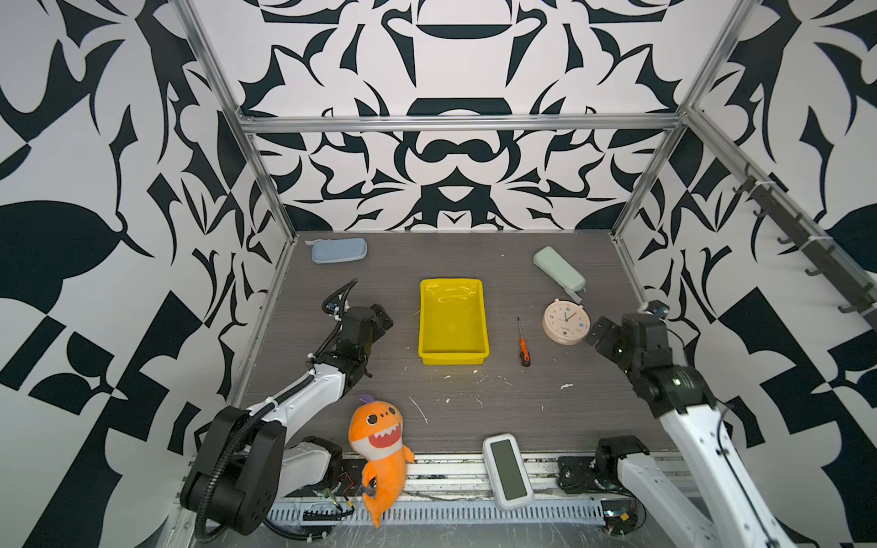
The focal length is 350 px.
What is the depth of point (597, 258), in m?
1.18
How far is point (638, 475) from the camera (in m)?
0.60
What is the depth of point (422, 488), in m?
0.74
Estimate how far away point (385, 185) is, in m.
1.12
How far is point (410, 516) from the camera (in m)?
0.71
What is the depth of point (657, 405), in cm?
51.5
